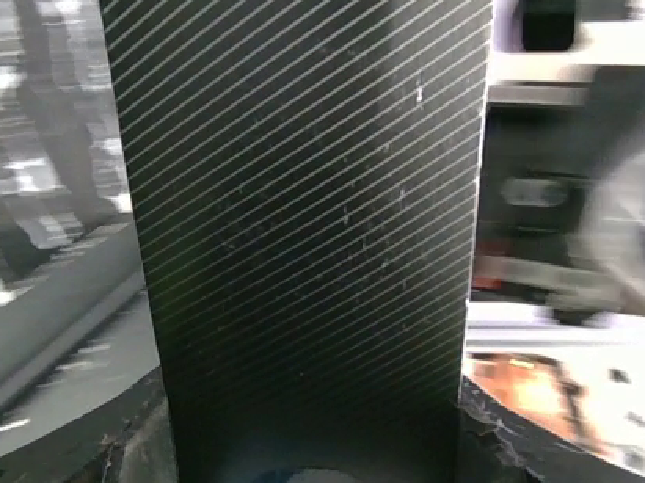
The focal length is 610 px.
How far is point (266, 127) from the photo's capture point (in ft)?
0.292

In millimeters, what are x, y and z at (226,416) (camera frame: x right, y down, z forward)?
(-17, 31, 106)

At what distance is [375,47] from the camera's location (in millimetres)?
85

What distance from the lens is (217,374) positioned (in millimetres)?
103

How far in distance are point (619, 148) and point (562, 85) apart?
0.142ft

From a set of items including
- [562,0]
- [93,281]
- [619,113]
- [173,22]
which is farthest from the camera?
[93,281]

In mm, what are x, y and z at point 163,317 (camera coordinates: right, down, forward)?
(-26, 13, 100)

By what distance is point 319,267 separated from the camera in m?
0.095

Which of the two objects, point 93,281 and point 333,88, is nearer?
point 333,88

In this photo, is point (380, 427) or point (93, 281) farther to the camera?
point (93, 281)

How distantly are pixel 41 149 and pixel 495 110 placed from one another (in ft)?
0.656

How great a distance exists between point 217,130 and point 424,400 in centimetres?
5.6

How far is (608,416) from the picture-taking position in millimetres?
869

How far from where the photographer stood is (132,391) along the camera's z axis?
0.114 metres

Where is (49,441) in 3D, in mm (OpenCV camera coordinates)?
(-41, 30, 89)

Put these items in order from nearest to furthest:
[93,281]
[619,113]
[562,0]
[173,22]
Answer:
1. [173,22]
2. [619,113]
3. [562,0]
4. [93,281]

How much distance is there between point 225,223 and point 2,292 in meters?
0.188

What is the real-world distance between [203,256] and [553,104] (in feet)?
0.711

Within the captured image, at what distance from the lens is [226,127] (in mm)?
89

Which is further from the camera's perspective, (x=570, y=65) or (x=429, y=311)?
(x=570, y=65)

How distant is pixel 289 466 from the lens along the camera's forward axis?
0.356ft

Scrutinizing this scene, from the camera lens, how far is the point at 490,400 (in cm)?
11.2

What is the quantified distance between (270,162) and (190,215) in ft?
0.049
